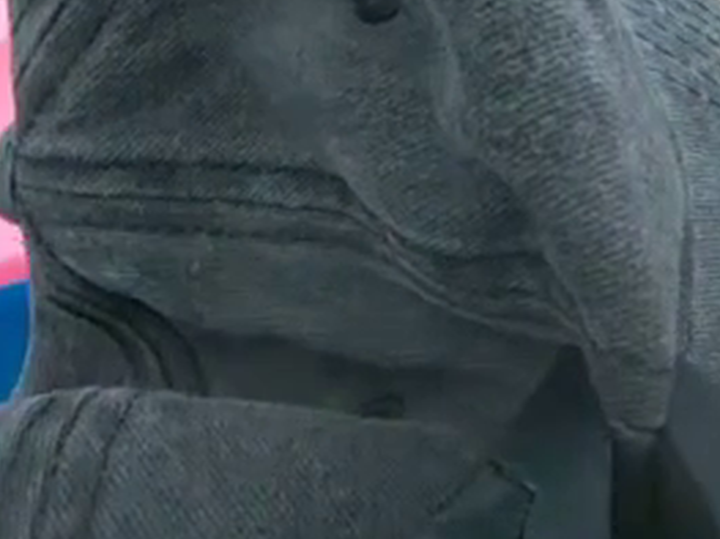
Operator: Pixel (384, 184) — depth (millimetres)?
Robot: 114
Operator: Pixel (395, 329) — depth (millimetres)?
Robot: 122
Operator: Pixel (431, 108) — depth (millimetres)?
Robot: 109
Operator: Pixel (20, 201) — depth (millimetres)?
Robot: 134
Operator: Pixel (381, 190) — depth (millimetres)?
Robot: 115
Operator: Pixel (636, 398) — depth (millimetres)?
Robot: 84
